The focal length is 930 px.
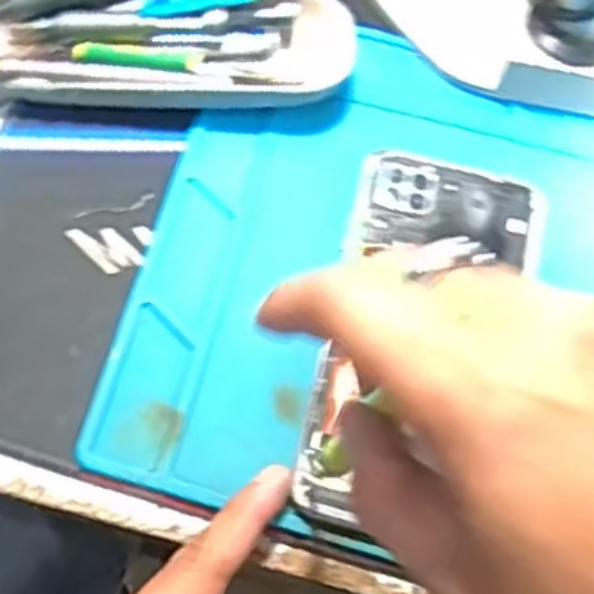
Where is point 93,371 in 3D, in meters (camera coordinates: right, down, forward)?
(-0.078, 0.029, 0.351)

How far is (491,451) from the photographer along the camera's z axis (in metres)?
0.183

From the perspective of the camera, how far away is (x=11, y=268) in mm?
368

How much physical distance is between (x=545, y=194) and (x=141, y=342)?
18.0cm

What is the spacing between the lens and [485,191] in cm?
39.5

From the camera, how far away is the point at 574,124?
0.422 m

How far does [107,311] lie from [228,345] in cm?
5.0

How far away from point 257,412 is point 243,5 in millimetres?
181

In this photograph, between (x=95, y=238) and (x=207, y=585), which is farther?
(x=95, y=238)

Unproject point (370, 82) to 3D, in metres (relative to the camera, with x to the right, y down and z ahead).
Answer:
(0.033, -0.096, 0.417)

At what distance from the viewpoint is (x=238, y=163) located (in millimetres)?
395

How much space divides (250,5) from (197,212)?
99mm

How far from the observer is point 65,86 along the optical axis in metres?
0.391

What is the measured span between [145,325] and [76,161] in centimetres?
8.4

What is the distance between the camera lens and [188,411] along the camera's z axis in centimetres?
34.9

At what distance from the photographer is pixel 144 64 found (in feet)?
1.283

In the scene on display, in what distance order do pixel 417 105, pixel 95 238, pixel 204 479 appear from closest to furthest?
pixel 204 479, pixel 95 238, pixel 417 105

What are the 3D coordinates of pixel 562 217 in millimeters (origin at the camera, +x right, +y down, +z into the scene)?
(109, -33, 395)

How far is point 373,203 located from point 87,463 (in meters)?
0.154

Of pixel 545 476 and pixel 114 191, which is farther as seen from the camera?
pixel 114 191

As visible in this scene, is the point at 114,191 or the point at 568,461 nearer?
the point at 568,461

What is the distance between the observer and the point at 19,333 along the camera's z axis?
0.357 m

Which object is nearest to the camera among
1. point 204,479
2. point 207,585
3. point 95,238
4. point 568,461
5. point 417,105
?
point 568,461
